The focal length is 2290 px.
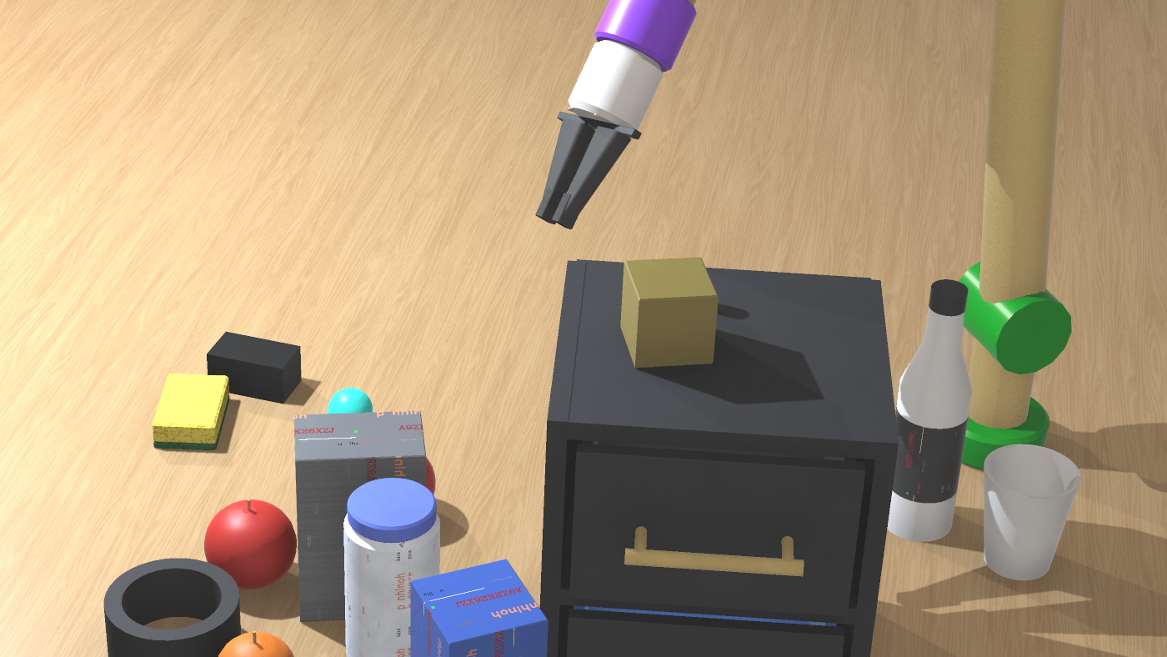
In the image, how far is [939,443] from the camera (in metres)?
1.893

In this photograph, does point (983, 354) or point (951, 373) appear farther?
point (983, 354)

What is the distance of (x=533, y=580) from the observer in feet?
6.154

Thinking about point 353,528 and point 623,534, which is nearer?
point 623,534

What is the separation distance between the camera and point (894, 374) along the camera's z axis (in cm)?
217.2

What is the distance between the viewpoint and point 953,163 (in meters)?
2.560

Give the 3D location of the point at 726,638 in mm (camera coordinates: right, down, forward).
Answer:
(101, 218, 1614)

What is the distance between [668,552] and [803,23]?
1.456 metres

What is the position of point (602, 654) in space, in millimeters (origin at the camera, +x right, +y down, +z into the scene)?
(13, 231, 1628)

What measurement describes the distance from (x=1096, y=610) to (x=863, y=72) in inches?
41.08

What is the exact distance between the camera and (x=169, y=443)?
6.609ft

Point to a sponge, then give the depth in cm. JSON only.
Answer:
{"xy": [191, 412], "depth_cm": 202.1}

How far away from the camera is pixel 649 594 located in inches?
62.93

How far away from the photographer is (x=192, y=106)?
2607mm

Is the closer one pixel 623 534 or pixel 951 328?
pixel 623 534

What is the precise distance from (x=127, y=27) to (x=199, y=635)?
1.246 m

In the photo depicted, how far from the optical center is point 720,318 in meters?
1.668

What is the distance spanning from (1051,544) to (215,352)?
2.508 ft
